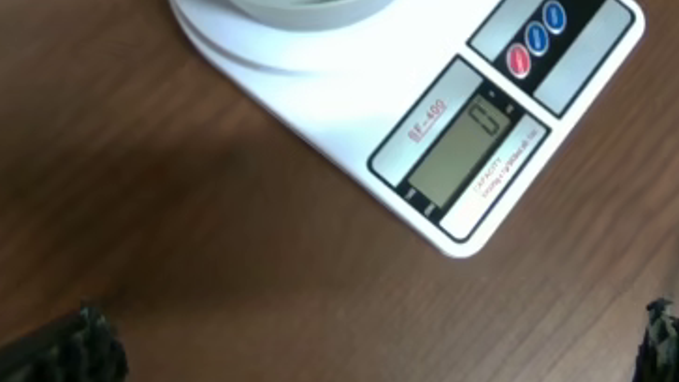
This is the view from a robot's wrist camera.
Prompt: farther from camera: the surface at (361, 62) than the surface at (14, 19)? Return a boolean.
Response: False

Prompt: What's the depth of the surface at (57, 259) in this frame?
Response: About 28.9cm

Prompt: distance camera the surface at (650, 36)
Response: About 28.7cm

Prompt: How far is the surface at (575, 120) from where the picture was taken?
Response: About 26.9cm

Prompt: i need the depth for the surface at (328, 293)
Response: About 27.6cm

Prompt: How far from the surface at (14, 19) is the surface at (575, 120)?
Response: About 28.5cm

